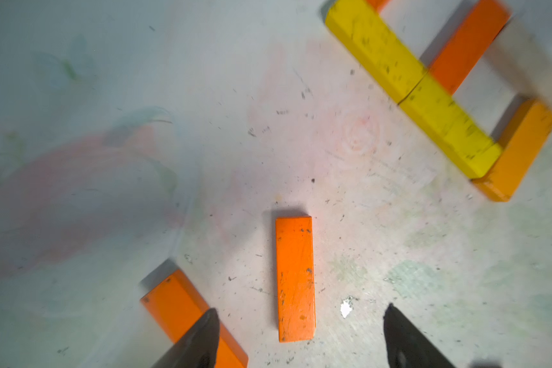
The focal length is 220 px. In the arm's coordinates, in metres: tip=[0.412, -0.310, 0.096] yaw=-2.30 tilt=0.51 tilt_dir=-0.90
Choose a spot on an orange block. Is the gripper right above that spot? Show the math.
Orange block: at (461, 53)
Where the gripper would land: (293, 261)
Error right in the picture ~ 0.135 m
Error up in the picture ~ 0.155 m
Picture right, in the arm's axes = (cos(yaw), sin(yaw)) = (cos(-2.30), sin(-2.30)) = (-0.666, -0.746)
Picture up, in the arm's axes = (-sin(yaw), cos(yaw)) = (0.746, -0.666)
Move = error right * picture right + error up * picture up = 0.135 * (-0.666, -0.746) + 0.155 * (0.746, -0.666) = (0.026, -0.204) m
Target = tip + move = (0.412, -0.310) + (0.026, -0.204) = (0.438, -0.514) m
Distance to move = sqrt(0.026**2 + (-0.204)**2) = 0.206 m
Lined up (within 0.02 m)? 0.206 >= 0.02, so no
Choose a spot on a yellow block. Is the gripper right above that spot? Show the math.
Yellow block: at (354, 22)
Where the gripper would land: (293, 261)
Error right in the picture ~ 0.046 m
Error up in the picture ~ 0.170 m
Picture right, in the arm's axes = (cos(yaw), sin(yaw)) = (cos(-2.30), sin(-2.30)) = (-0.666, -0.746)
Picture up, in the arm's axes = (-sin(yaw), cos(yaw)) = (0.746, -0.666)
Move = error right * picture right + error up * picture up = 0.046 * (-0.666, -0.746) + 0.170 * (0.746, -0.666) = (0.096, -0.148) m
Target = tip + move = (0.412, -0.310) + (0.096, -0.148) = (0.508, -0.458) m
Distance to move = sqrt(0.096**2 + (-0.148)**2) = 0.176 m
Lined up (within 0.02 m)? 0.176 >= 0.02, so no
